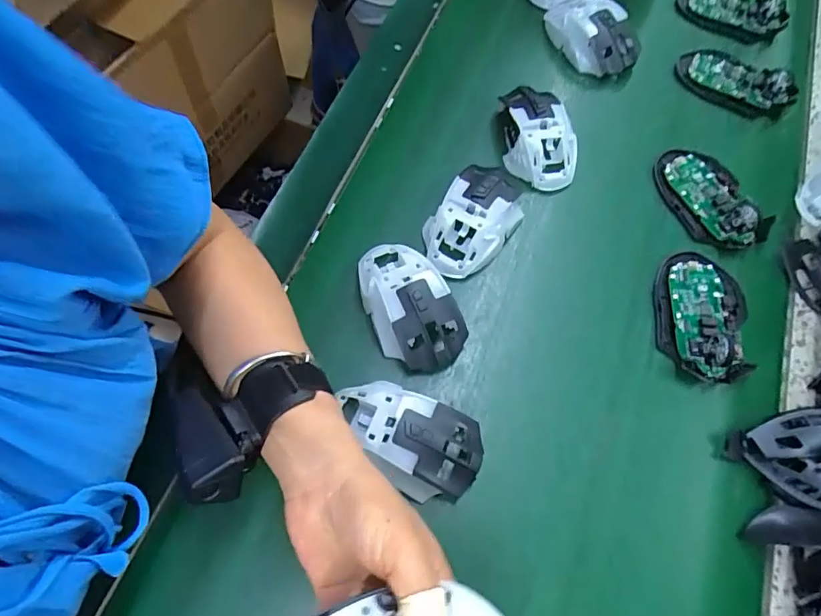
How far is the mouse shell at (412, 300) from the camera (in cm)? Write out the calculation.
Opposite edges: (383, 244), (439, 372)
Actual span ≈ 11.2 cm
Apparent span = √((439 - 383)² + (372 - 244)²) = 140 px
Focal length ≈ 500 px
Distance = focal length · actual span / apparent span = 500 · 11.2 / 140 = 40.0 cm
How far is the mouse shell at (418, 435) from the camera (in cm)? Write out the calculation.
Opposite edges: (335, 395), (480, 468)
Actual span ≈ 11.5 cm
Apparent span = √((480 - 335)² + (468 - 395)²) = 162 px
Distance = focal length · actual span / apparent span = 500 · 11.5 / 162 = 35.5 cm
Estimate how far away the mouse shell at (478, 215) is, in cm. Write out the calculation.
Opposite edges: (509, 174), (437, 269)
Actual span ≈ 10.3 cm
Apparent span = √((509 - 437)² + (269 - 174)²) = 119 px
Distance = focal length · actual span / apparent span = 500 · 10.3 / 119 = 43.3 cm
